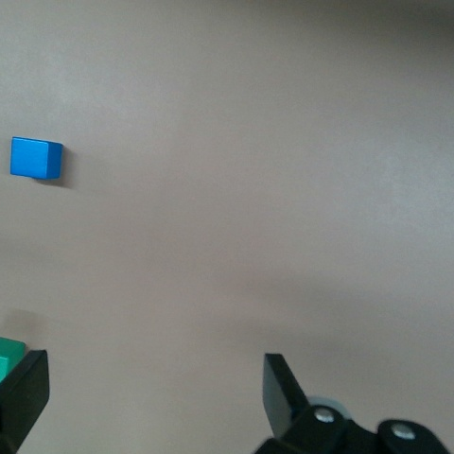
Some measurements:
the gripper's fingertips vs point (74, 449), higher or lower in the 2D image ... higher
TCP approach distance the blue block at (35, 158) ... 335mm
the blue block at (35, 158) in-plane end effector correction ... 182mm left, then 115mm up
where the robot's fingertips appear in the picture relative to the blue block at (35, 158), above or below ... below
